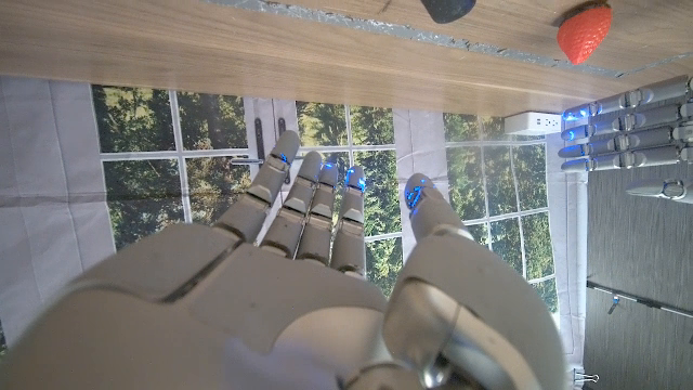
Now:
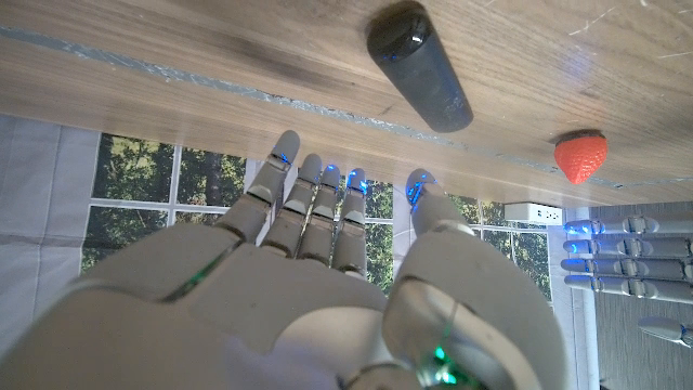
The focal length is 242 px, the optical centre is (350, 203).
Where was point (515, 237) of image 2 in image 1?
[515, 150]
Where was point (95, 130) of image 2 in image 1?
[84, 81]
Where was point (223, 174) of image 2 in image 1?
[223, 116]
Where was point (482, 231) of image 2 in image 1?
[482, 147]
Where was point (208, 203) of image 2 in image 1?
[214, 146]
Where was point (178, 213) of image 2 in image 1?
[187, 160]
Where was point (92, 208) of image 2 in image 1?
[104, 163]
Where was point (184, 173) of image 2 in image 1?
[184, 119]
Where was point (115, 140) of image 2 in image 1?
[106, 91]
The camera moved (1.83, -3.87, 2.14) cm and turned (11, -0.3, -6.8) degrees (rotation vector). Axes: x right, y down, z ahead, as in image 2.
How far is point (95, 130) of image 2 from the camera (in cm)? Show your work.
In image 1: (84, 81)
Lens distortion: small, but non-square pixels can throw off triangulation
Estimated depth ~ 39.9 cm
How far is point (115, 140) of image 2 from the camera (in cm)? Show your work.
In image 1: (106, 91)
Lens distortion: small, but non-square pixels can throw off triangulation
Estimated depth ~ 41.6 cm
